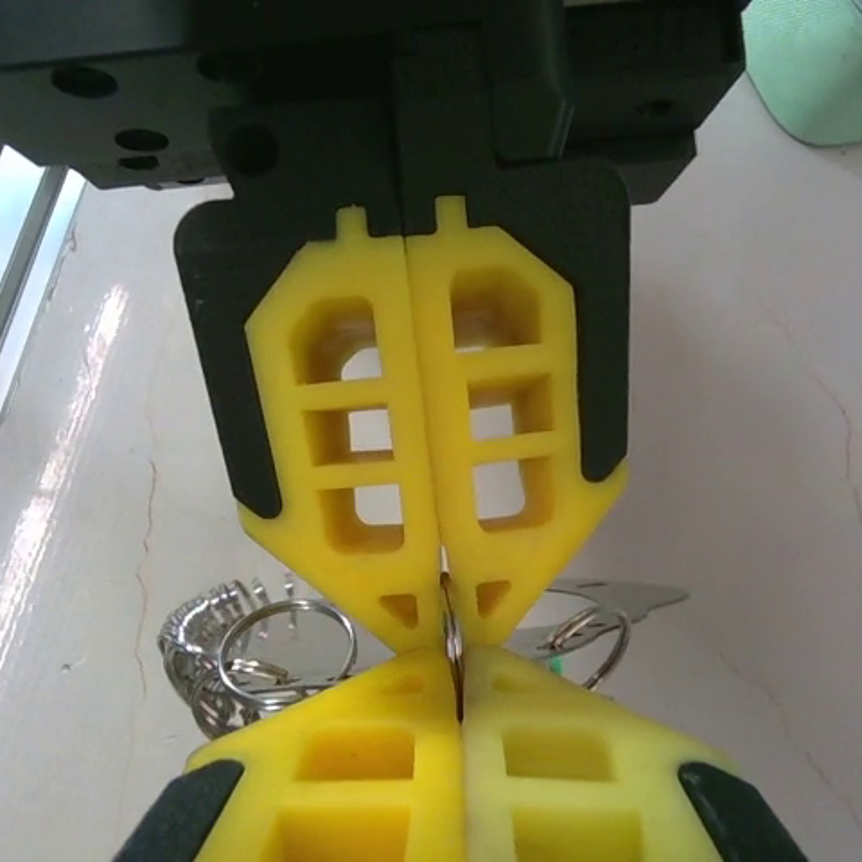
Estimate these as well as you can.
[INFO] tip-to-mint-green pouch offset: 8.2 inches to the right, 3.0 inches up, 14.2 inches forward
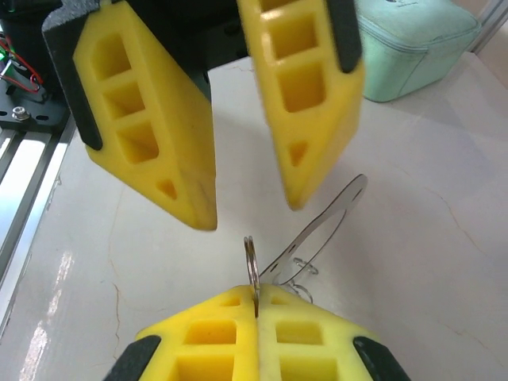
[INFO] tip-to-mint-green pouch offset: 8.0 inches to the right, 2.6 inches up, 14.8 inches forward
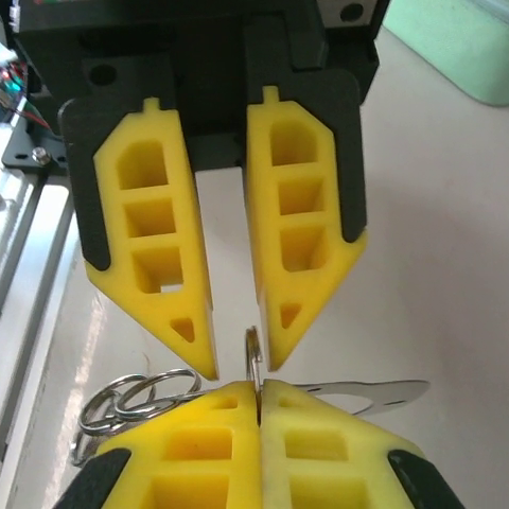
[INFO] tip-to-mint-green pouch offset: 8.9 inches to the right, 2.7 inches up, 13.9 inches forward
